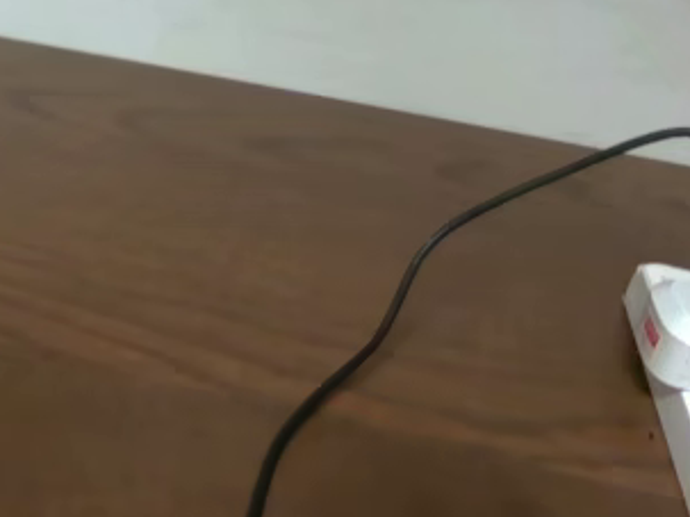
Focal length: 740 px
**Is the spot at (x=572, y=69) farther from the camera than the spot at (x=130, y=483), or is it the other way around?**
the spot at (x=572, y=69)

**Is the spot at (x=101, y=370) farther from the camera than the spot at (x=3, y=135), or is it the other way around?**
the spot at (x=3, y=135)

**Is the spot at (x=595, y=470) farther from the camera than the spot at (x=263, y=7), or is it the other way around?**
the spot at (x=263, y=7)

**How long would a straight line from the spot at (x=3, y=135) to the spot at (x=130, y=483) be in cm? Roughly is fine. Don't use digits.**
thirty-one centimetres

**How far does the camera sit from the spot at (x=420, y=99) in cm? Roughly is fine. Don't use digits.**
sixty-one centimetres

